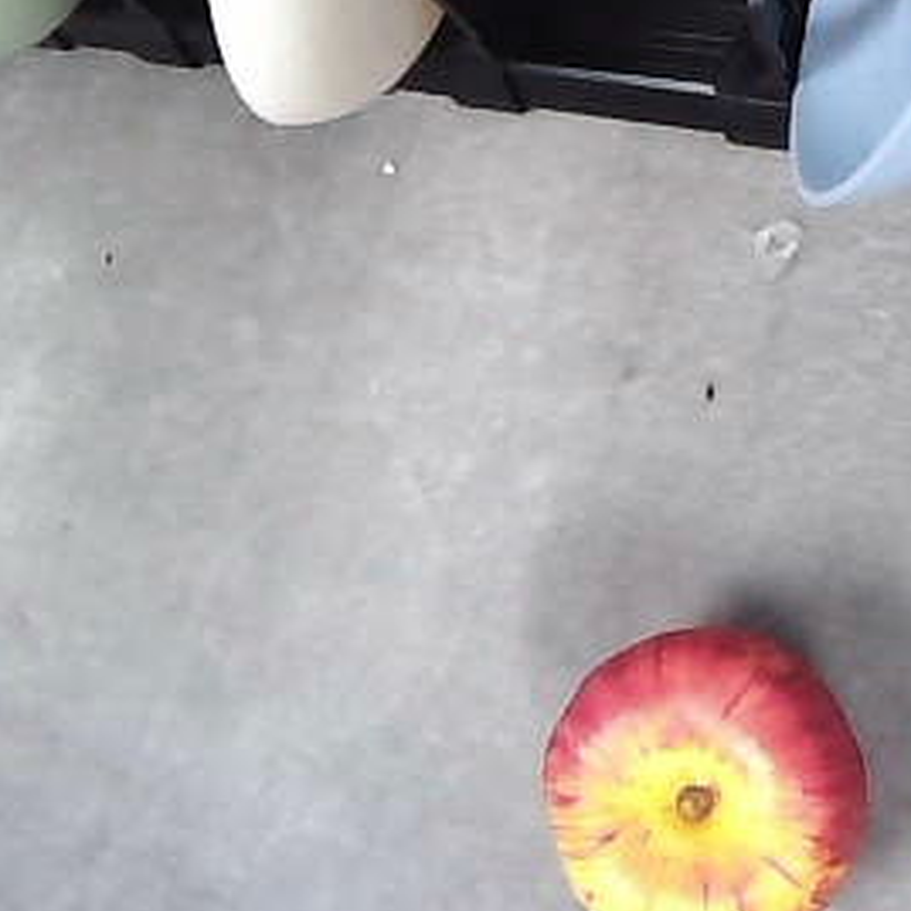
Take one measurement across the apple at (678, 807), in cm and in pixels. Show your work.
Real size ≈ 6.9 cm
Edges: (566, 864), (849, 723)
Apparent size = √((849 − 566)² + (864 − 723)²) = 316 px
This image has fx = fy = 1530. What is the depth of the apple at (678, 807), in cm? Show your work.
Distance from the camera = focal length × real size / apparent size = 1530 × 6.9 / 316 = 33.4 cm
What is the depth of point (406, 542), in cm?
43.8
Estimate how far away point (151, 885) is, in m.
0.443
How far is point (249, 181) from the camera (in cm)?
49.5
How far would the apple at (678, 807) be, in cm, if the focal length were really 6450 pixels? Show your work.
Distance from the camera = focal length × real size / apparent size = 6450 × 6.9 / 316 = 140.8 cm
